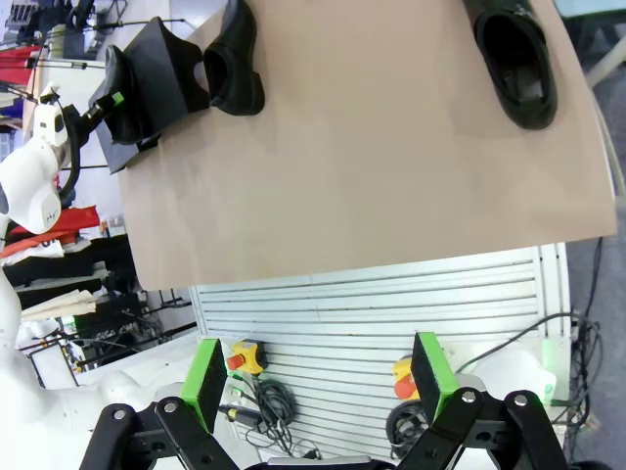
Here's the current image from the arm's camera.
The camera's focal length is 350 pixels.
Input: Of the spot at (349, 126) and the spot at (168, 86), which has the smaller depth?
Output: The spot at (349, 126).
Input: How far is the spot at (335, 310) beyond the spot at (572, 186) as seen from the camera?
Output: Around 16.9 inches.
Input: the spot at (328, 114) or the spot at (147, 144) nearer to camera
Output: The spot at (328, 114).
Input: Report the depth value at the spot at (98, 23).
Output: Around 111.3 inches.
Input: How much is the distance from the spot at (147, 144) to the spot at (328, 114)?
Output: Around 21.0 inches.
